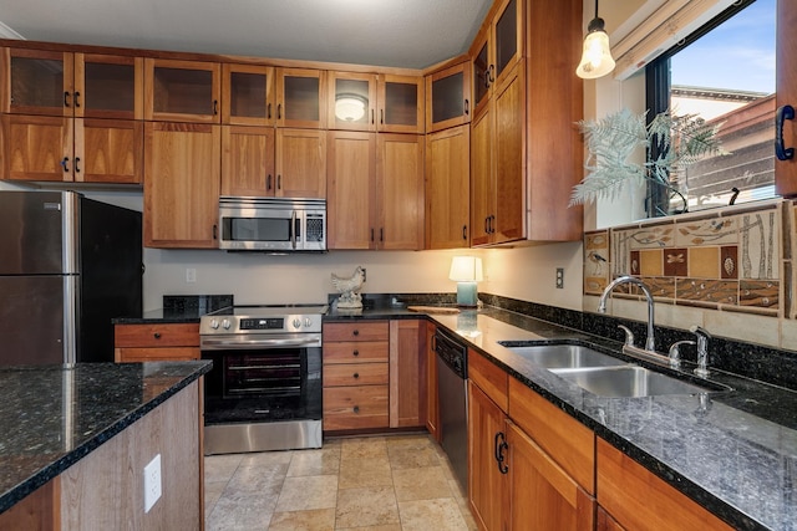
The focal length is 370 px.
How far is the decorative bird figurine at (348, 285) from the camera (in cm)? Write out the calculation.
Edges: (359, 266), (359, 308)
True size: about 32.6 cm
Size in the image = 308 - 266 = 42 px
Distance = focal length * true size / size in the image = 370 * 32.6 / 42 = 287.2 cm
